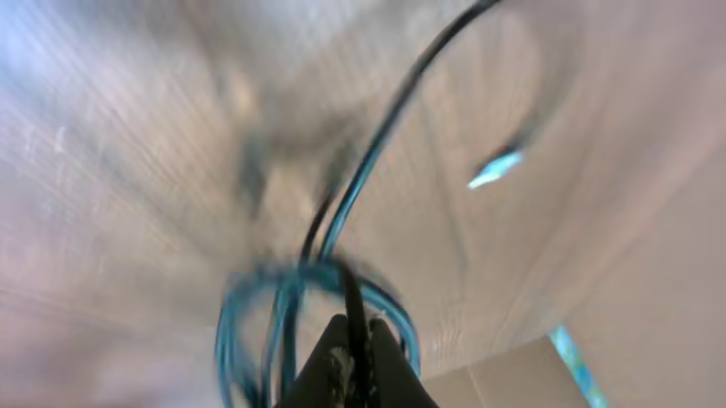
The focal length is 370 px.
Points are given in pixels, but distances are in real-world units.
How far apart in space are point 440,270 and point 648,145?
21.0 centimetres

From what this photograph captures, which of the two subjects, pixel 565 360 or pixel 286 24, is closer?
pixel 286 24

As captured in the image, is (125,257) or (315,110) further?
(125,257)

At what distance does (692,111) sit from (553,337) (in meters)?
0.76

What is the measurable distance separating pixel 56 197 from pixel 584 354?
0.91 meters

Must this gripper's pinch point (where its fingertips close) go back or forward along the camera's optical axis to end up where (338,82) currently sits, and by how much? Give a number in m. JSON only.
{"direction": "forward", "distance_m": 0.078}

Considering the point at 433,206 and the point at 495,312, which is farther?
the point at 495,312

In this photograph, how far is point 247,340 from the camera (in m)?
0.43

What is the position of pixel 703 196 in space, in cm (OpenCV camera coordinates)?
(36.1, -0.8, 38.8)

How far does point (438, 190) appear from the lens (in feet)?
0.88

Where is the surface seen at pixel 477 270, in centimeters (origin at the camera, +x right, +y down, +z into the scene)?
(12.6, 7.4, 41.3)

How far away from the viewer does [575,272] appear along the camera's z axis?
53.0 cm

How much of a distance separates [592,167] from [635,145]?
0.116 feet

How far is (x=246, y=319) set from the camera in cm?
42.6

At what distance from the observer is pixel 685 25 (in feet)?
0.68

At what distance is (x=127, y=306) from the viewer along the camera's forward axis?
0.27 metres

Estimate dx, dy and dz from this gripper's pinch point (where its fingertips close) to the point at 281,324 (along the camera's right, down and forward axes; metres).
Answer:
(-0.097, 0.110, 0.344)

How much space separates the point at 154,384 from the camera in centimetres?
41.5

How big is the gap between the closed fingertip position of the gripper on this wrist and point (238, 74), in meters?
0.12

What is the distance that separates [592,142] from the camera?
274 mm

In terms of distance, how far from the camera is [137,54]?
0.14 meters

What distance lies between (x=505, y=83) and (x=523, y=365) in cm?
87.2

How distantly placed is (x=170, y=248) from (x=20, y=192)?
0.265ft

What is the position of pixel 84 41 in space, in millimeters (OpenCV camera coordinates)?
(-100, -58, 130)

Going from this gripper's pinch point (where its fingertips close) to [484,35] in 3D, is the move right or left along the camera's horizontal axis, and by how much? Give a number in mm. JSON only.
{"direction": "right", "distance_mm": 59}

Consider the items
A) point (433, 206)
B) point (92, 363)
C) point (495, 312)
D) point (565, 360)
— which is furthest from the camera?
point (565, 360)

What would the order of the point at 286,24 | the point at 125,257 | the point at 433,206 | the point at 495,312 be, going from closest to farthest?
the point at 286,24
the point at 125,257
the point at 433,206
the point at 495,312
